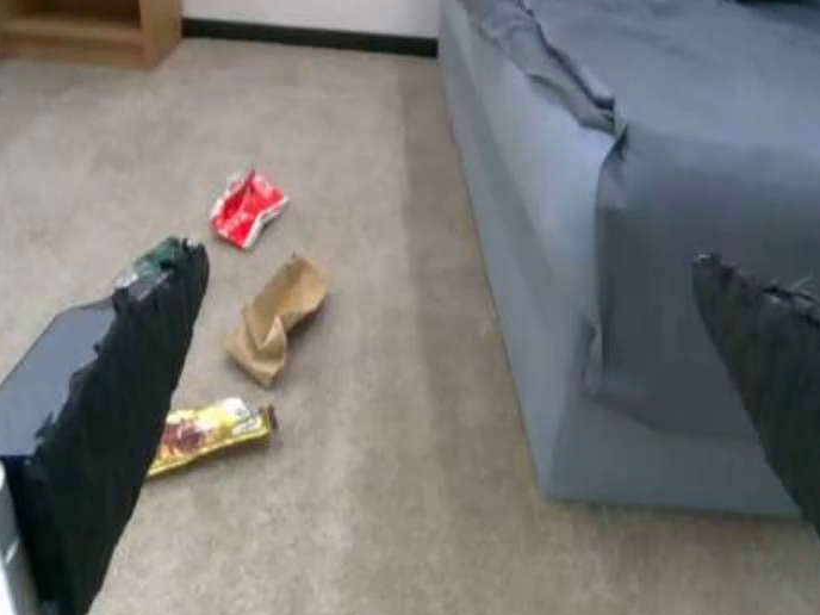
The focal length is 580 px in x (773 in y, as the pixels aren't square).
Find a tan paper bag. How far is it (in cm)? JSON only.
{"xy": [278, 317], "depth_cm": 70.4}
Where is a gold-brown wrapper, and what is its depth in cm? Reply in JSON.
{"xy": [210, 430], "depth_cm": 62.8}
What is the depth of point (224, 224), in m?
0.941
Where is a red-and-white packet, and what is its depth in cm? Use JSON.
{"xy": [246, 206], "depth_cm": 97.6}
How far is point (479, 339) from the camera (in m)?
0.812
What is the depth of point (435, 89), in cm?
163.1
